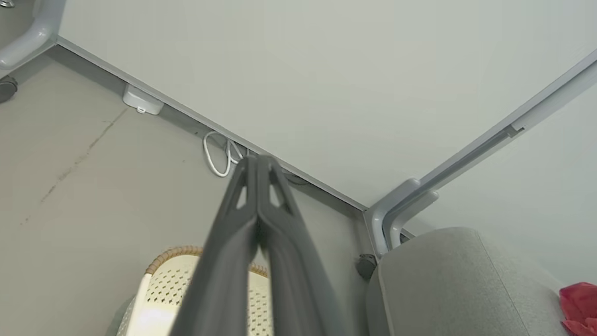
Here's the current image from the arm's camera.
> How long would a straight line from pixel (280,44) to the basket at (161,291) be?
503 mm
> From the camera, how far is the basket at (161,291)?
483 mm
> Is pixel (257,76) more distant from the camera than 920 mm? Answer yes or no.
No
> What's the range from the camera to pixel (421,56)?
682 mm
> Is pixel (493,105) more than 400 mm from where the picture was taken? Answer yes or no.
Yes
